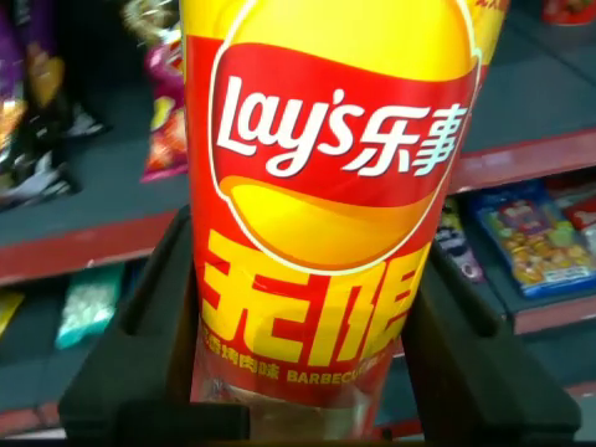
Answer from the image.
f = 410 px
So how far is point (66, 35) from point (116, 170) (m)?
0.241
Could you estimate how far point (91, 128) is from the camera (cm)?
50.4
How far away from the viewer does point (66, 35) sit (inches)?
21.2
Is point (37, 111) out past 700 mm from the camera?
no
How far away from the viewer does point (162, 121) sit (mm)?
425
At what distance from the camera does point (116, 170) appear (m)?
0.460
